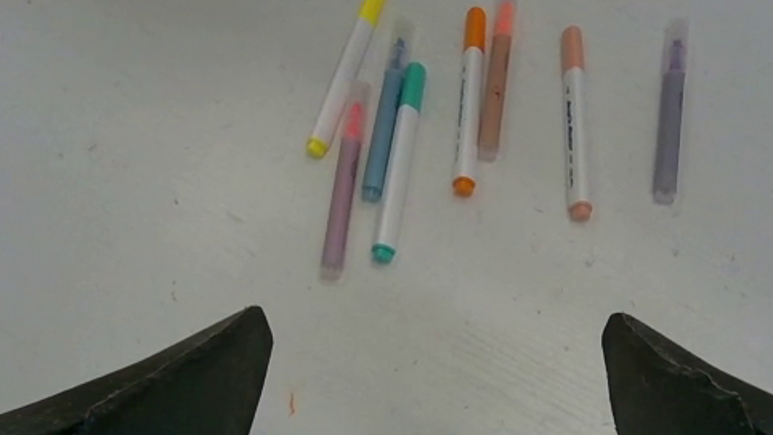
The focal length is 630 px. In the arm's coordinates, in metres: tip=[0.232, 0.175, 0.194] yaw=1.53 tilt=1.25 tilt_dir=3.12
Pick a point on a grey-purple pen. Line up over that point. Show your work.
Grey-purple pen: at (334, 256)
Going straight down, the gripper lands at: (463, 418)
Offset right in the image ≈ -0.070 m
Offset up in the image ≈ 0.084 m
Image right, in the arm's axes = (cos(yaw), sin(yaw)) = (cos(1.53), sin(1.53)) = (0.041, 0.999)
Image up, in the arm's axes = (-sin(yaw), cos(yaw)) = (-0.999, 0.041)
Move = offset right · image right + offset up · image up = -0.070 · (0.041, 0.999) + 0.084 · (-0.999, 0.041) = (-0.087, -0.066) m
Target = tip + move = (0.232, 0.175) + (-0.087, -0.066) = (0.145, 0.109) m
Length of the move = √((-0.087)² + (-0.066)²) = 0.109 m
Already lined up (within 0.02 m)? 0.109 ≥ 0.02, so no
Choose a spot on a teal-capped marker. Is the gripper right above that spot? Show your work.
Teal-capped marker: at (393, 193)
Going straight down, the gripper lands at: (463, 418)
Offset right in the image ≈ -0.039 m
Offset up in the image ≈ 0.119 m
Image right, in the arm's axes = (cos(yaw), sin(yaw)) = (cos(1.53), sin(1.53)) = (0.041, 0.999)
Image up, in the arm's axes = (-sin(yaw), cos(yaw)) = (-0.999, 0.041)
Move = offset right · image right + offset up · image up = -0.039 · (0.041, 0.999) + 0.119 · (-0.999, 0.041) = (-0.120, -0.034) m
Target = tip + move = (0.232, 0.175) + (-0.120, -0.034) = (0.112, 0.141) m
Length of the move = √((-0.120)² + (-0.034)²) = 0.125 m
Lined up (within 0.02 m)? 0.125 ≥ 0.02, so no
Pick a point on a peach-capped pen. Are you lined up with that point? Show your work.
Peach-capped pen: at (489, 127)
Going straight down, the gripper lands at: (463, 418)
Offset right in the image ≈ 0.013 m
Offset up in the image ≈ 0.161 m
Image right, in the arm's axes = (cos(yaw), sin(yaw)) = (cos(1.53), sin(1.53)) = (0.041, 0.999)
Image up, in the arm's axes = (-sin(yaw), cos(yaw)) = (-0.999, 0.041)
Move = offset right · image right + offset up · image up = 0.013 · (0.041, 0.999) + 0.161 · (-0.999, 0.041) = (-0.160, 0.020) m
Target = tip + move = (0.232, 0.175) + (-0.160, 0.020) = (0.072, 0.195) m
Length of the move = √((-0.160)² + 0.020²) = 0.161 m
Lined up (within 0.02 m)? 0.161 ≥ 0.02, so no
